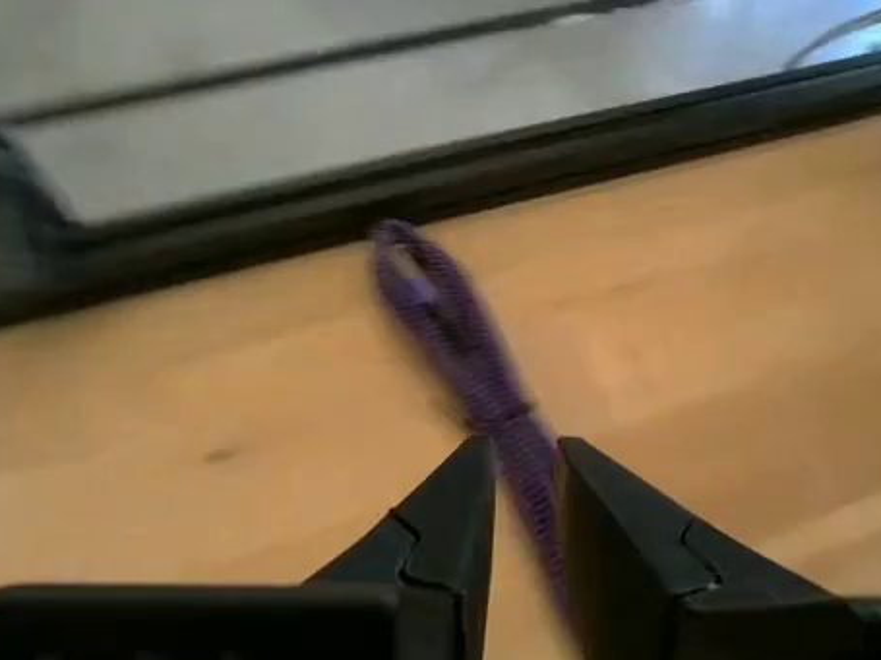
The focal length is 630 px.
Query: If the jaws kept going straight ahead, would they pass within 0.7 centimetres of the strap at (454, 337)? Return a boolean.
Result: false
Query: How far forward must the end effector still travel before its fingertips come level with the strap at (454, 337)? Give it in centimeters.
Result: approx. 10.5 centimetres
